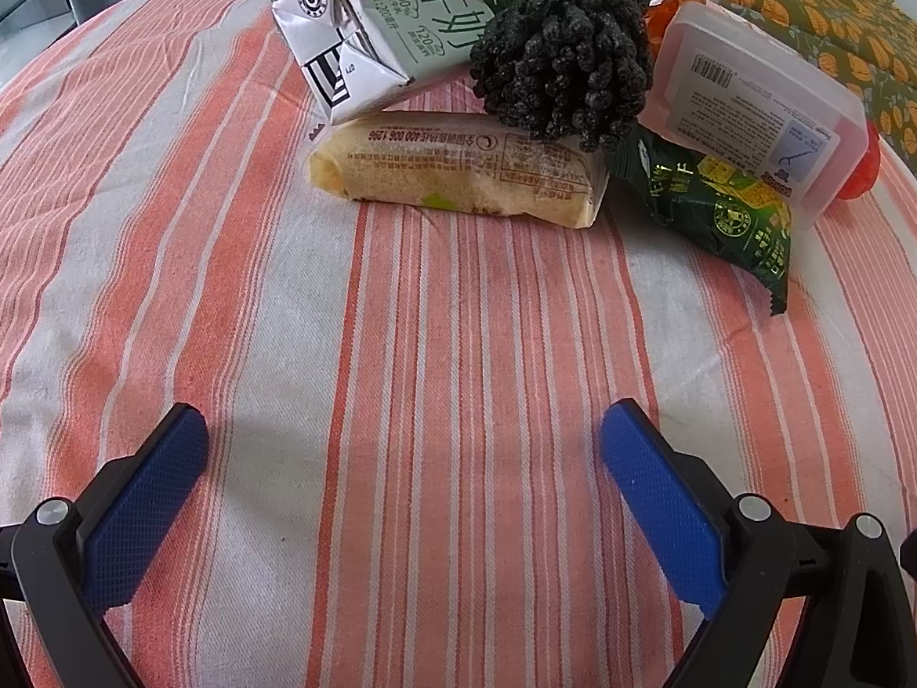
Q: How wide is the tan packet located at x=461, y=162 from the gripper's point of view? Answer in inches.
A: roughly 1.2 inches
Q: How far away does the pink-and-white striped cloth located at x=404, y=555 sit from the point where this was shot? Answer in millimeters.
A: roughly 94 millimeters
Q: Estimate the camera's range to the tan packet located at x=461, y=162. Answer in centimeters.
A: roughly 13.5 centimeters
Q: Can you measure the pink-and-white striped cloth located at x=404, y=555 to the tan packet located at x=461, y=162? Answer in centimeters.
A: roughly 10.4 centimeters
